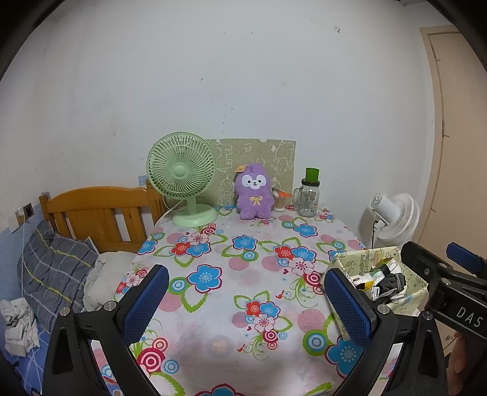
1. If the camera image were flipped horizontally, on which side of the white floor fan would the purple plush appear, left or right?
right
2. To reach the green cap at pixel (312, 172) starting at the white floor fan, which would be the wrong way to move in the image, right or left?
right
